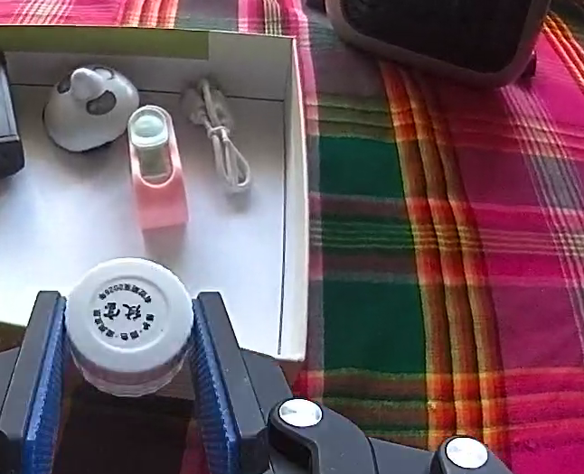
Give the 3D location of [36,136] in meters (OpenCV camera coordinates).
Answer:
(-0.108, -0.043, 0.218)

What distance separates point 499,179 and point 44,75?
0.217 meters

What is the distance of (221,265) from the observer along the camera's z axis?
194mm

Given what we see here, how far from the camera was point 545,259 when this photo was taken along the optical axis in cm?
21.9

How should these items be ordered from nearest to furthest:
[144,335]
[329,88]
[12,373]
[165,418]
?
[12,373] < [144,335] < [165,418] < [329,88]

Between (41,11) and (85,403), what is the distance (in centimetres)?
23.8

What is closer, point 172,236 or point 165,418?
point 165,418

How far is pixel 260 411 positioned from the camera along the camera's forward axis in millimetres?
87

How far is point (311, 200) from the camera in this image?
0.221 m

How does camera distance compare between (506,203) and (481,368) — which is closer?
(481,368)

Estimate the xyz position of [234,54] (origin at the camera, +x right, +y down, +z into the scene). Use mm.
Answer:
(-23, -78, 231)

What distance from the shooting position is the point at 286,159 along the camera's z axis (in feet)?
0.747

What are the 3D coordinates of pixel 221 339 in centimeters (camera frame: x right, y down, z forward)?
(-1.3, 2.0, 10.5)

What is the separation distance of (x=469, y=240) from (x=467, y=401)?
2.65 inches

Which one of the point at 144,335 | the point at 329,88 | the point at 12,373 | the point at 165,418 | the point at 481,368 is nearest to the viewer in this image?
the point at 12,373

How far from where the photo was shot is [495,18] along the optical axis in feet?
0.792

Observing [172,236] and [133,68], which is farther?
[133,68]

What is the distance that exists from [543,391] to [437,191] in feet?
0.311

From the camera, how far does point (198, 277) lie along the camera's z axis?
19.0cm

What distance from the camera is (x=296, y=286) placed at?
0.170 meters

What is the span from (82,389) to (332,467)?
0.359 ft

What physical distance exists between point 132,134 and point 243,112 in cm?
6.1

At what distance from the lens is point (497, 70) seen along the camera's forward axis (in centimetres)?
26.2
